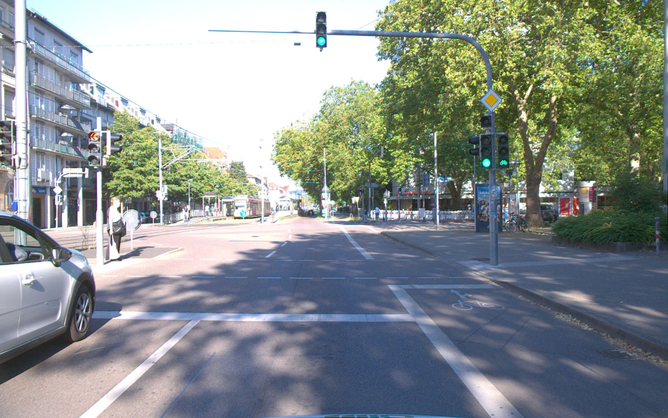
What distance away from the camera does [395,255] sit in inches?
712

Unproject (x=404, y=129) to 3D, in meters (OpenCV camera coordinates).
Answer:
(4.78, -5.33, 41.27)

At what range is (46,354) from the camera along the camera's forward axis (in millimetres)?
5776

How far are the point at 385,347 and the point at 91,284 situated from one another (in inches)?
135

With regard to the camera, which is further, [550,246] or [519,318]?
[550,246]

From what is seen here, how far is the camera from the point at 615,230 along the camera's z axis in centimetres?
1637

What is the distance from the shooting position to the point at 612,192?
701 inches

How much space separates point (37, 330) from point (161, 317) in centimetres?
265

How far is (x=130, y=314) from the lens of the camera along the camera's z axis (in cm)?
807

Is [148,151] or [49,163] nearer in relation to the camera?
[49,163]

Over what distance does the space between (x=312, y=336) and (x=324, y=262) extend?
8885 millimetres

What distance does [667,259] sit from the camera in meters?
13.5

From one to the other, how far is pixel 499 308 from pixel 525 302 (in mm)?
812

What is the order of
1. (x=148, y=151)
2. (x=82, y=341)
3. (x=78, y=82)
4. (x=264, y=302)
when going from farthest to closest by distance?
(x=148, y=151) > (x=78, y=82) > (x=264, y=302) > (x=82, y=341)

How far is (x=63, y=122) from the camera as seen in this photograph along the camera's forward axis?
56.6m

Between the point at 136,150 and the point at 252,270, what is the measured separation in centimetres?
6298

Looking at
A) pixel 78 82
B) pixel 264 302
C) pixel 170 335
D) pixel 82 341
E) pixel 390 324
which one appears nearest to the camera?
pixel 82 341

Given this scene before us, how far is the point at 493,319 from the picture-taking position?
792 centimetres

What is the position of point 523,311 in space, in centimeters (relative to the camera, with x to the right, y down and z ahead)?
(277, 152, 847)

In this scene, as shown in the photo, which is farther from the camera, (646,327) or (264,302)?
(264,302)

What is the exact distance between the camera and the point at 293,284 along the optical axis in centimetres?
1130

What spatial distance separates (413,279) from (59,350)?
7.69 m

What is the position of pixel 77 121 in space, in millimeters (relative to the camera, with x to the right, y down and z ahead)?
(-29102, -8859, 62429)
